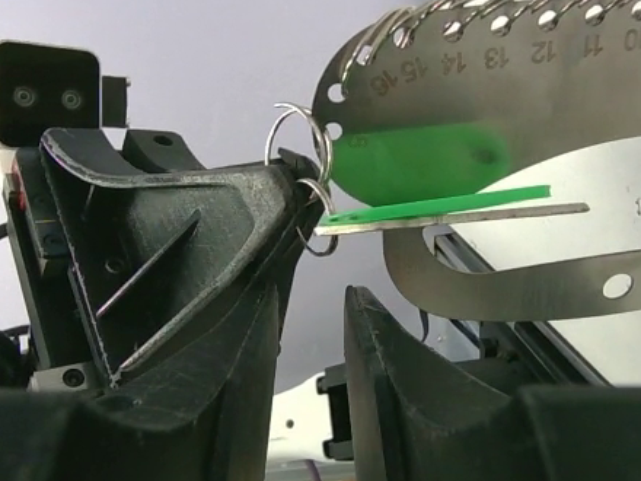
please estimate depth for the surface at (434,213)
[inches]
around 5.0 inches

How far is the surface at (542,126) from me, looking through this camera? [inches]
around 5.0 inches

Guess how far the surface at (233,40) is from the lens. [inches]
around 24.9 inches

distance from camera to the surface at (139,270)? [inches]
around 7.2 inches

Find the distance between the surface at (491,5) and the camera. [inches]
around 4.6 inches

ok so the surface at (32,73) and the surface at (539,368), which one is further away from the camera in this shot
the surface at (539,368)

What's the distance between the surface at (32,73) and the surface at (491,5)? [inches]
around 7.4 inches

